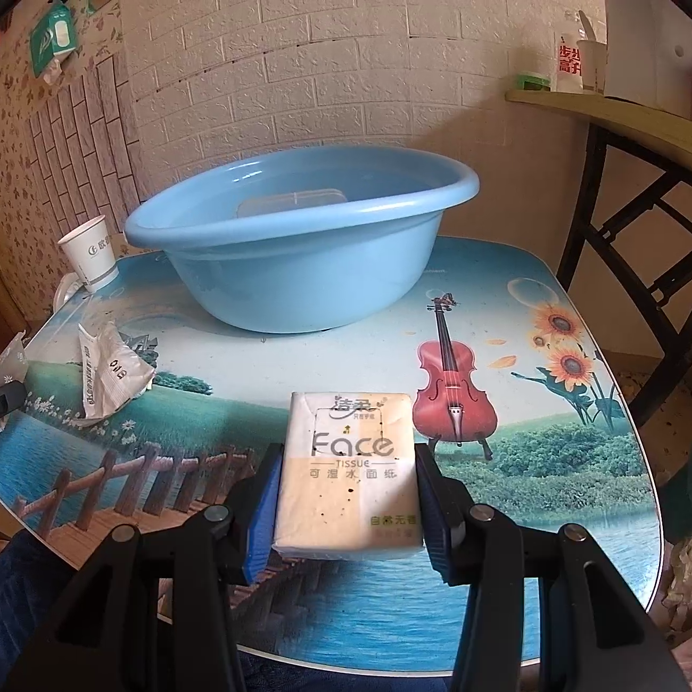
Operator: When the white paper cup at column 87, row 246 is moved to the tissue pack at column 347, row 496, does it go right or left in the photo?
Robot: right
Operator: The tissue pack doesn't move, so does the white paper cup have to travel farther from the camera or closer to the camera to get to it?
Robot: closer
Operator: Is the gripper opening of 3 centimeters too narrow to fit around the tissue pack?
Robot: yes
